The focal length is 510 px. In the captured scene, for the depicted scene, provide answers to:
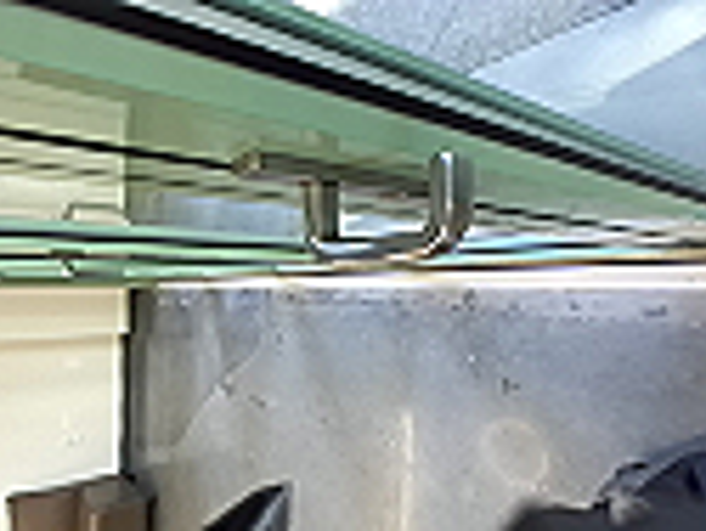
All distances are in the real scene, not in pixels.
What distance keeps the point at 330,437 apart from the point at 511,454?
967 mm

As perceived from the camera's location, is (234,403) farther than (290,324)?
Yes

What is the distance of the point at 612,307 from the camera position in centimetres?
123.5

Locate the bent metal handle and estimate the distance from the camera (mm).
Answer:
(449, 200), 282 mm

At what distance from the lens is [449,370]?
5.520 ft

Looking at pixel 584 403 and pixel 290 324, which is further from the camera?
pixel 290 324

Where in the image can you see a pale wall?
(14,403)

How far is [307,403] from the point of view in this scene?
7.840ft

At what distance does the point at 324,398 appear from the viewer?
2275 mm

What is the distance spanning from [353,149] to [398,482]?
5.867ft

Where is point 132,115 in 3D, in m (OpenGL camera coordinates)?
(-0.106, 0.073, -0.255)

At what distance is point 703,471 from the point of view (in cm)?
89.1

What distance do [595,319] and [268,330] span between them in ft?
6.05

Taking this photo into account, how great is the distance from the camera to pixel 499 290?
152.7 centimetres

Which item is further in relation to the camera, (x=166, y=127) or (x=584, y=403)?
(x=584, y=403)

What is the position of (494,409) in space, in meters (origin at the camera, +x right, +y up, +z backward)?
(0.429, -0.438, -1.521)

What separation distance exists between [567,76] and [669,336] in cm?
73.7

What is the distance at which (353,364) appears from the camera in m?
2.12

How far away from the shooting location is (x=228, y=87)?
9.01 inches
